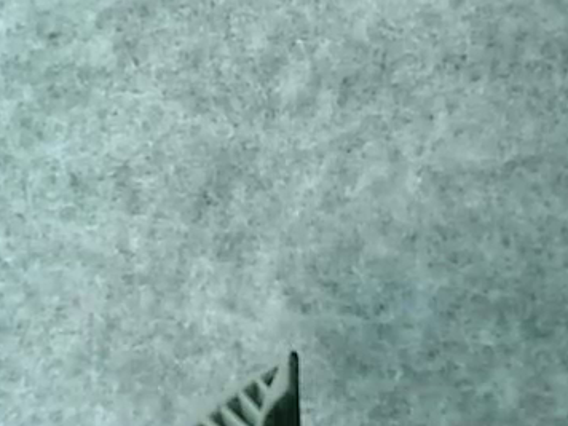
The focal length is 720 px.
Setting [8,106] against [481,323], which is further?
[8,106]

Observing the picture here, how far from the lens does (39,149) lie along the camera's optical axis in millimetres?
160

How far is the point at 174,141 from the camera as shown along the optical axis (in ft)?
0.505

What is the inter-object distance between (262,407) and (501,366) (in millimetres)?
55

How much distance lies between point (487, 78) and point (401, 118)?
0.019m

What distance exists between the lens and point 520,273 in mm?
138

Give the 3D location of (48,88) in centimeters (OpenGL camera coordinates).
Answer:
(-4.9, 2.6, -16.1)

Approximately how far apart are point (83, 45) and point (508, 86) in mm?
89

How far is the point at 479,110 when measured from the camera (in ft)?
0.469

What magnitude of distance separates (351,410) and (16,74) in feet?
0.326

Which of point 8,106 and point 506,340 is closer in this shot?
point 506,340

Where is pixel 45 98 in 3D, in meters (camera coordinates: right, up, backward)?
(-0.049, 0.024, -0.161)

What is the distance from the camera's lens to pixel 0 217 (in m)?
0.160

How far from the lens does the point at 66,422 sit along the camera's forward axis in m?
0.153

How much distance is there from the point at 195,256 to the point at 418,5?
0.225 ft

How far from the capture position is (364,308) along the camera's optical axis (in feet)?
0.469

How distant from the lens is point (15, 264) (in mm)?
158

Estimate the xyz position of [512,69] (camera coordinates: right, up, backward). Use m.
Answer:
(0.046, 0.029, -0.143)

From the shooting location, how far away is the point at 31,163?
16.0cm
